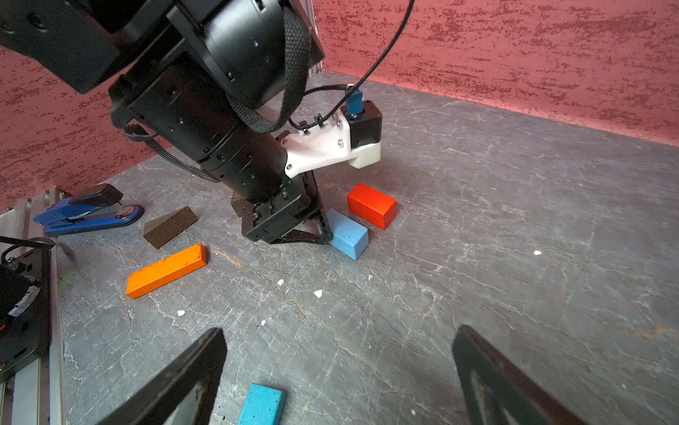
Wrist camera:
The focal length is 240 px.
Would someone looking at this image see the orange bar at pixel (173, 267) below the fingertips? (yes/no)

no

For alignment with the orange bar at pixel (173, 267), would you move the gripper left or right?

left

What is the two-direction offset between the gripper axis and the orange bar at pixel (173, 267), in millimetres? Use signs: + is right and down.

[-205, 107]

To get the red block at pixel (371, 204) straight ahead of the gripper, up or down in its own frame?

down

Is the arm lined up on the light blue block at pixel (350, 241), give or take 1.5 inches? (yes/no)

no

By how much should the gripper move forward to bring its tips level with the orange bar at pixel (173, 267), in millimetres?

170

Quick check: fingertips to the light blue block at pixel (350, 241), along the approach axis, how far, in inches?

6.4

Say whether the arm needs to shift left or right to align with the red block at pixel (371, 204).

right

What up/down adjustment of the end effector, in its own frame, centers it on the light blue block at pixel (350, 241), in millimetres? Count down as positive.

64

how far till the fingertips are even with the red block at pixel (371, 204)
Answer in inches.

8.2

